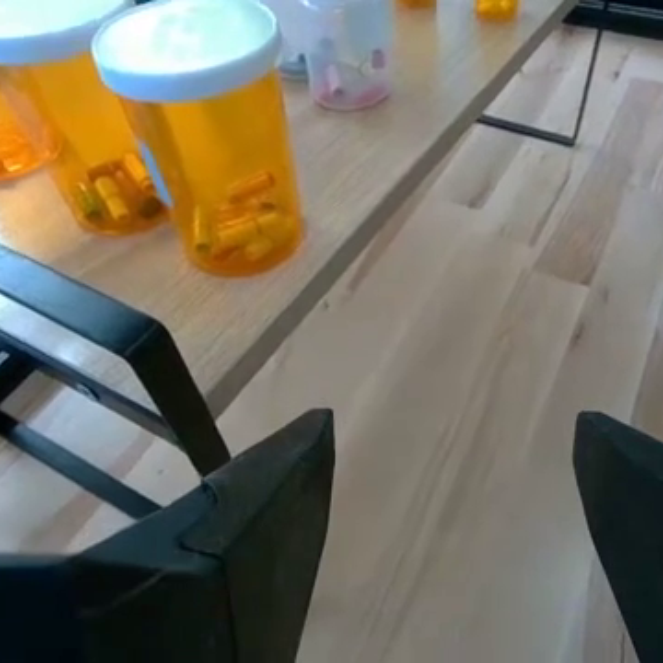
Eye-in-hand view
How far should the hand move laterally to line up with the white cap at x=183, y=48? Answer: Close to 6.3 cm left.
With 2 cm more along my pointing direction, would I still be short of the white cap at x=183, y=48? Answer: Yes
